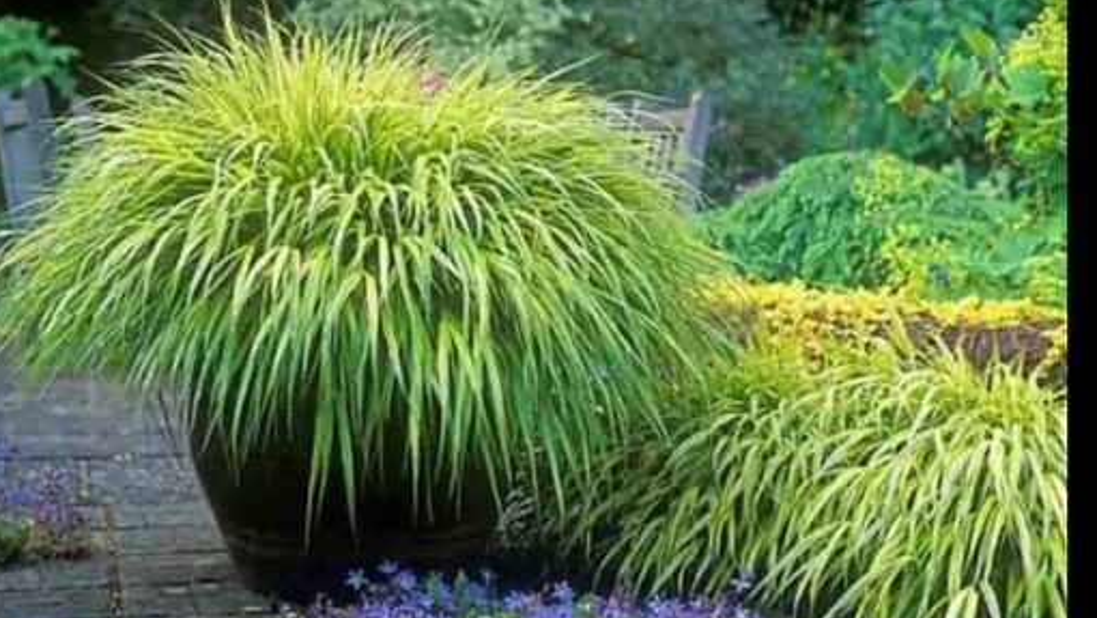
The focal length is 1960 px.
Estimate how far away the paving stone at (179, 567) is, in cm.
390.0
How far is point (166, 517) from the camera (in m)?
4.42
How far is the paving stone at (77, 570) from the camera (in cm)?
387.5
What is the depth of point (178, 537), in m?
4.16
